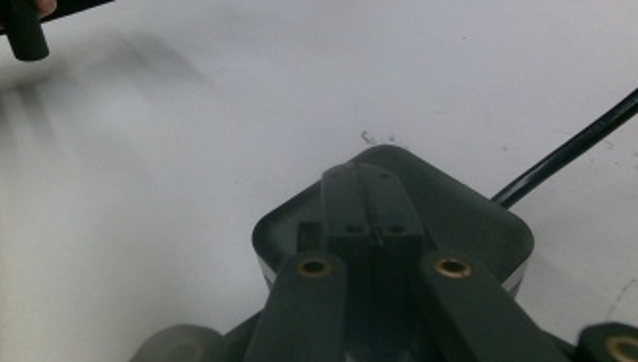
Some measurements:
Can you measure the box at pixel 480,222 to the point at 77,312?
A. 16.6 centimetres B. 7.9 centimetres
A
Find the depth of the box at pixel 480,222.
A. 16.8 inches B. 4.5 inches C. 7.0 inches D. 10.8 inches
B
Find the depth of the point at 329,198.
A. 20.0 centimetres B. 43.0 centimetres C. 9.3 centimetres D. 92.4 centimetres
C
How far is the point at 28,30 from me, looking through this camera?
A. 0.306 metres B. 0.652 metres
A
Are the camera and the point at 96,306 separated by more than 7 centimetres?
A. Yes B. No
A
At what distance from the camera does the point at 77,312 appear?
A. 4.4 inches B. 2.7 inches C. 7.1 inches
C
